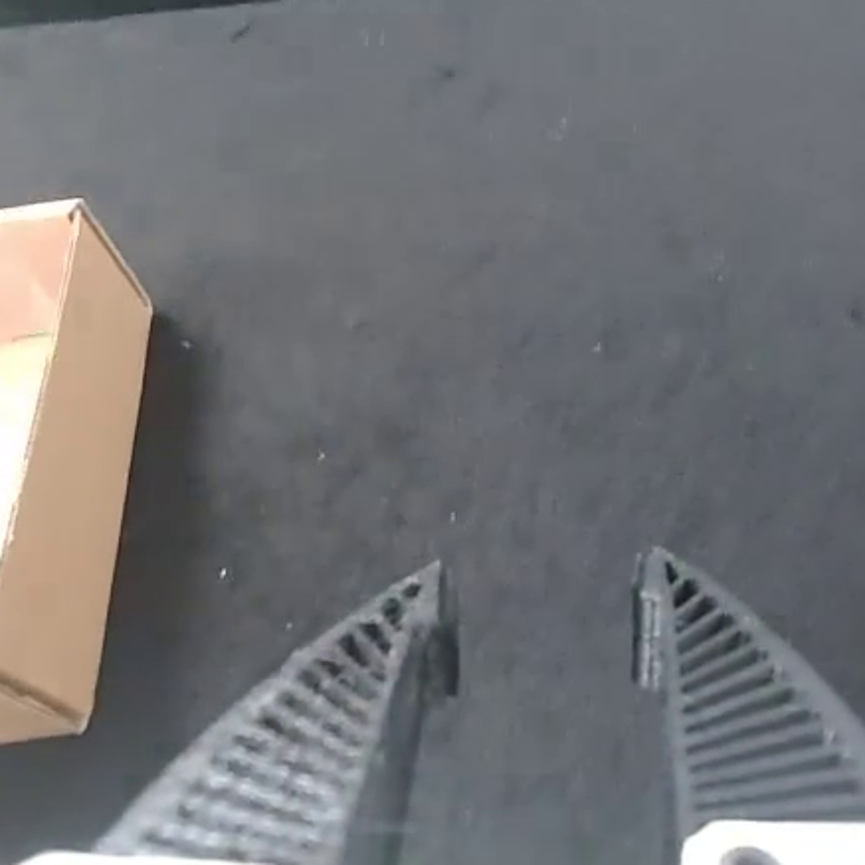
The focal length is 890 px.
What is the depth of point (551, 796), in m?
0.212
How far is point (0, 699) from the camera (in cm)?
21.1
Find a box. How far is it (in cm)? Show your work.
Location: (70, 418)
Edges: (26, 206), (26, 739)
Span in pixels = 739 - 206 = 533 px
True span: about 14.5 cm
Depth = focal length * true span / span in pixels = 890 * 14.5 / 533 = 24.2 cm
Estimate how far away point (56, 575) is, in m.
0.234
